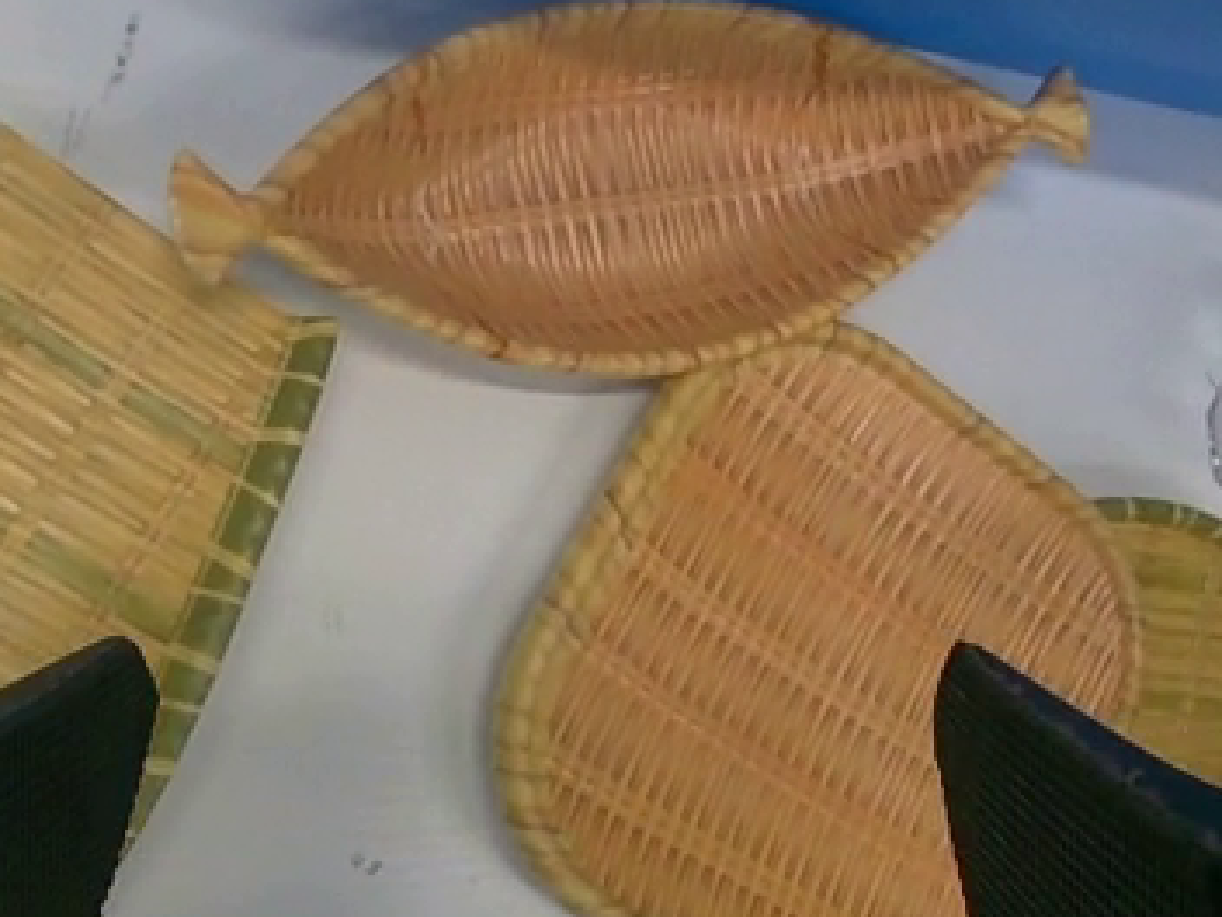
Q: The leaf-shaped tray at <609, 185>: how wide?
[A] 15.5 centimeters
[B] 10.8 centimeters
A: B
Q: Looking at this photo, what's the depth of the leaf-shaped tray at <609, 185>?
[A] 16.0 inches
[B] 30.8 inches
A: A
